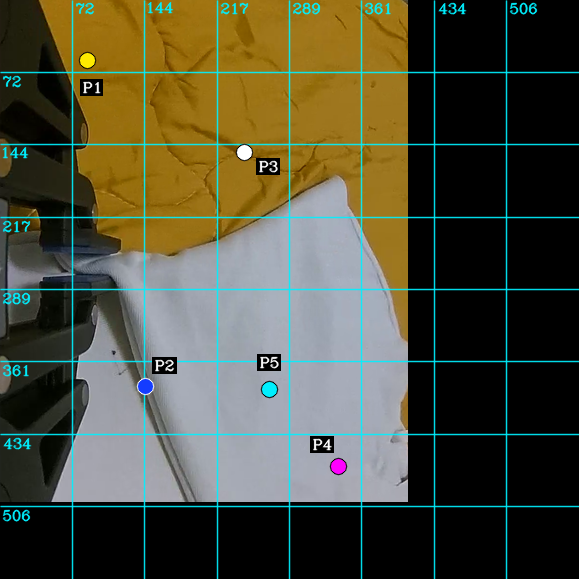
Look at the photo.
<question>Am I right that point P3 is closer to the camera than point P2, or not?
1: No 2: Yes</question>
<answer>1</answer>
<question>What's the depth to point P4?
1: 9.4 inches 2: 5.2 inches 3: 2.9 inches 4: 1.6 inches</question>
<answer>1</answer>
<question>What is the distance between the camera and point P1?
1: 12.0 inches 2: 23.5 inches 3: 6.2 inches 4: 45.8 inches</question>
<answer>3</answer>
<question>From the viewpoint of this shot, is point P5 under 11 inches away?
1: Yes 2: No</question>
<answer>1</answer>
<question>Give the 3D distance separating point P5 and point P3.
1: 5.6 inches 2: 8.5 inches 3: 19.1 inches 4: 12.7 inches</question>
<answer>1</answer>
